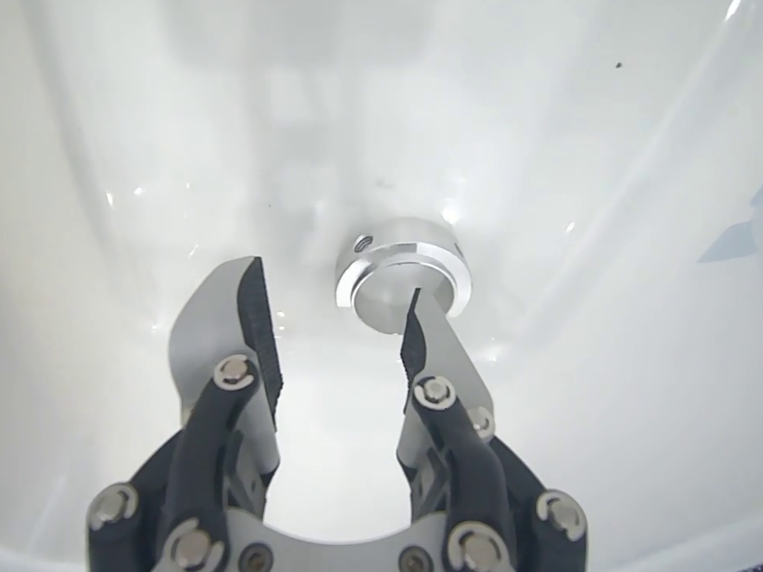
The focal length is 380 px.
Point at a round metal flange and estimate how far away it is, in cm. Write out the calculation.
Position in the image: (401, 255)
Endpoints: (335, 295), (463, 255)
Size in the image = √((463 − 335)² + (295 − 255)²) = 134 px
True size ≈ 4.6 cm
Depth = focal length × true size ÷ size in the image = 380 × 4.6 ÷ 134 = 13.0 cm
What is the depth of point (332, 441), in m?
0.243
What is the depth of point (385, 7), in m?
0.090
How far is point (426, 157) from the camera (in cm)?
11.5
